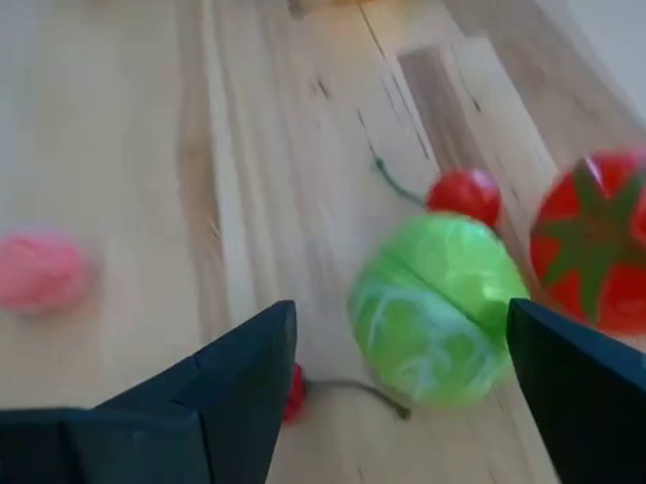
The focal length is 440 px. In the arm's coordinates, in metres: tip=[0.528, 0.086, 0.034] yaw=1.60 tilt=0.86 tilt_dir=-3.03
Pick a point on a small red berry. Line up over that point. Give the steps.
Small red berry: at (463, 192)
Where the gripper would land: (407, 320)
Error right in the image ~ 0.020 m
Error up in the image ~ 0.047 m
Image right, in the arm's axes = (cos(yaw), sin(yaw)) = (cos(1.60), sin(1.60)) = (-0.029, 1.000)
Image up, in the arm's axes = (-sin(yaw), cos(yaw)) = (-1.000, -0.029)
Move = error right * image right + error up * image up = 0.020 * (-0.029, 1.000) + 0.047 * (-1.000, -0.029) = (-0.048, 0.019) m
Goal = tip + move = (0.528, 0.086) + (-0.048, 0.019) = (0.480, 0.105) m
Distance to move = sqrt((-0.048)**2 + 0.019**2) = 0.052 m
Lined up before moving (within 0.02 m)? 0.052 >= 0.02, so no
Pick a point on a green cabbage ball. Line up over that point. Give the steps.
Green cabbage ball: at (440, 308)
Where the gripper would land: (407, 320)
Error right in the image ~ 0.009 m
Error up in the image ~ 0.003 m
Image right, in the arm's axes = (cos(yaw), sin(yaw)) = (cos(1.60), sin(1.60)) = (-0.029, 1.000)
Image up, in the arm's axes = (-sin(yaw), cos(yaw)) = (-1.000, -0.029)
Move = error right * image right + error up * image up = 0.009 * (-0.029, 1.000) + 0.003 * (-1.000, -0.029) = (-0.003, 0.009) m
Goal = tip + move = (0.528, 0.086) + (-0.003, 0.009) = (0.525, 0.095) m
Distance to move = sqrt((-0.003)**2 + 0.009**2) = 0.009 m
Lined up before moving (within 0.02 m)? 0.009 < 0.02, so yes
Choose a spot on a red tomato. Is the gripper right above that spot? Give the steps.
Red tomato: at (641, 242)
Where the gripper would land: (407, 320)
Error right in the image ~ 0.058 m
Error up in the image ~ 0.015 m
Image right, in the arm's axes = (cos(yaw), sin(yaw)) = (cos(1.60), sin(1.60)) = (-0.029, 1.000)
Image up, in the arm's axes = (-sin(yaw), cos(yaw)) = (-1.000, -0.029)
Move = error right * image right + error up * image up = 0.058 * (-0.029, 1.000) + 0.015 * (-1.000, -0.029) = (-0.017, 0.058) m
Goal = tip + move = (0.528, 0.086) + (-0.017, 0.058) = (0.511, 0.144) m
Distance to move = sqrt((-0.017)**2 + 0.058**2) = 0.060 m
Lined up (within 0.02 m)? 0.060 >= 0.02, so no
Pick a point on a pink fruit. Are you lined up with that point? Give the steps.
Pink fruit: at (31, 269)
Where the gripper would land: (407, 320)
Error right in the image ~ -0.118 m
Error up in the image ~ 0.021 m
Image right, in the arm's axes = (cos(yaw), sin(yaw)) = (cos(1.60), sin(1.60)) = (-0.029, 1.000)
Image up, in the arm's axes = (-sin(yaw), cos(yaw)) = (-1.000, -0.029)
Move = error right * image right + error up * image up = -0.118 * (-0.029, 1.000) + 0.021 * (-1.000, -0.029) = (-0.018, -0.119) m
Goal = tip + move = (0.528, 0.086) + (-0.018, -0.119) = (0.510, -0.033) m
Distance to move = sqrt((-0.018)**2 + (-0.119)**2) = 0.120 m
Lined up (within 0.02 m)? 0.120 >= 0.02, so no
